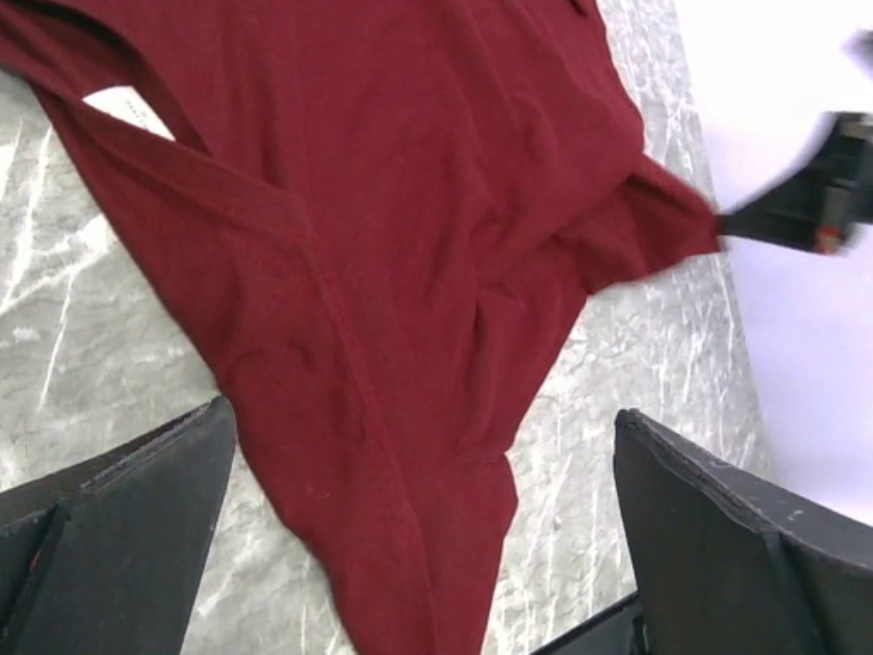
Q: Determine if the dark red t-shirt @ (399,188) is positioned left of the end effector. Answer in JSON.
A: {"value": true}
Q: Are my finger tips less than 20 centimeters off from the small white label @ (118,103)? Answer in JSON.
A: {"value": false}
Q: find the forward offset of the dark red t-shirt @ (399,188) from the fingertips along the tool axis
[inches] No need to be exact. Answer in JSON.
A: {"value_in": 10}
